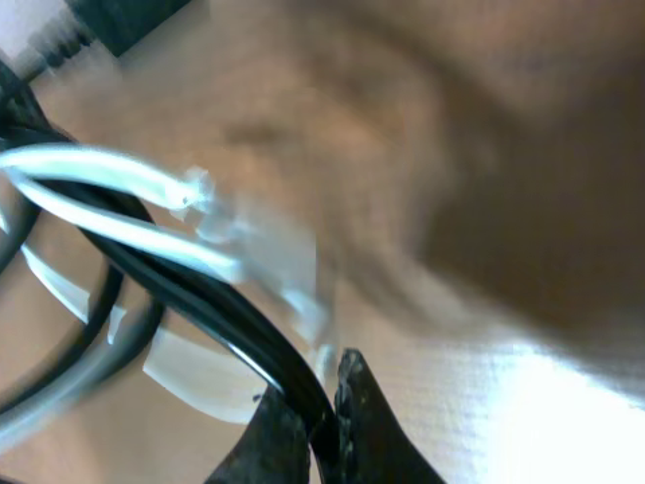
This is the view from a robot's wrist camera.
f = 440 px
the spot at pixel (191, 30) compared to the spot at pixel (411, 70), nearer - the spot at pixel (411, 70)
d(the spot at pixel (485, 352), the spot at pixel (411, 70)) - 8 centimeters
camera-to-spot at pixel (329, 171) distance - 14 centimeters
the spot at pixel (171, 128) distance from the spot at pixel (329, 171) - 10 centimeters
